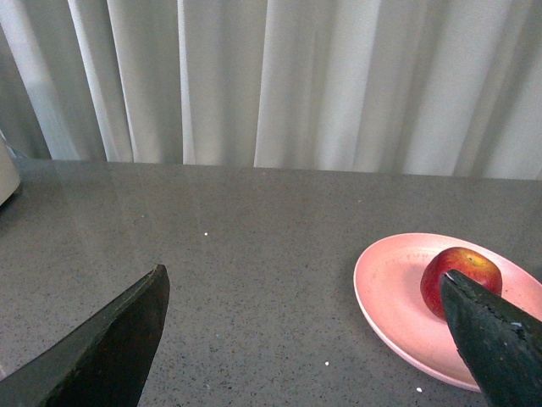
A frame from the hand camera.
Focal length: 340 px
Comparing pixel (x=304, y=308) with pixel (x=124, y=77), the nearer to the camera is pixel (x=304, y=308).
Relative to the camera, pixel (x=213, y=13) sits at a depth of 57.4 cm.
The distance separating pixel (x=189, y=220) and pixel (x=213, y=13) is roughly 35.7 cm.
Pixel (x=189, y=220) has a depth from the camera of 56.0 cm.
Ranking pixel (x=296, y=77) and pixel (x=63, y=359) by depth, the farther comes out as pixel (x=296, y=77).
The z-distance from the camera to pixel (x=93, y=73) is 62.3 cm.
